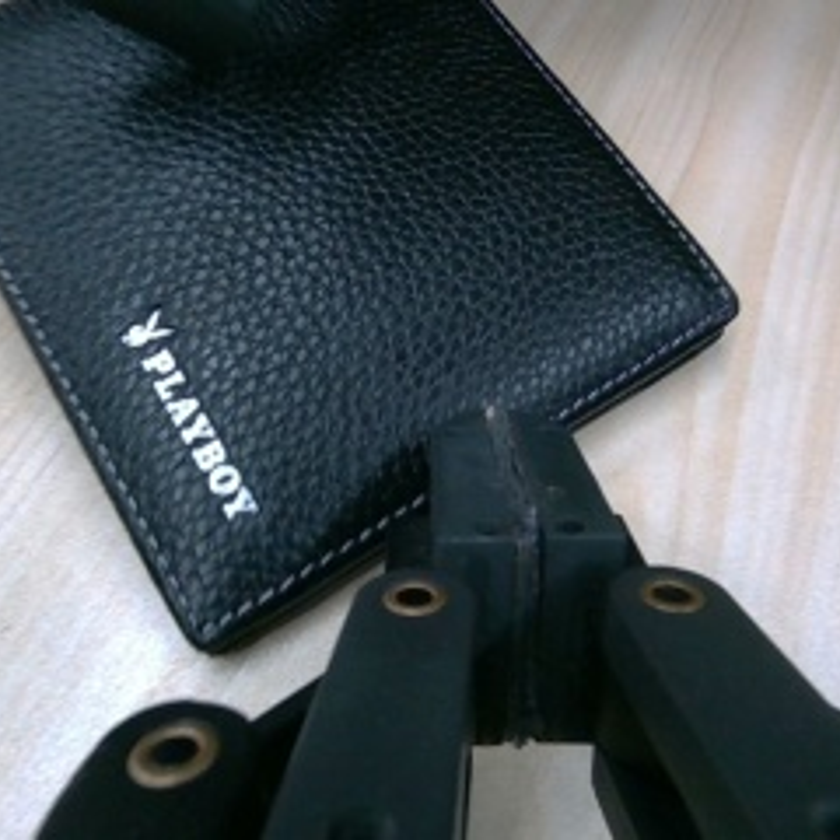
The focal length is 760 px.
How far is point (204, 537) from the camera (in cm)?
10.7
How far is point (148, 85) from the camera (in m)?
0.142
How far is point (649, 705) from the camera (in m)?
0.060
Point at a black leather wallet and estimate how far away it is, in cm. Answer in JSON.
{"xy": [327, 239], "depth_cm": 12.9}
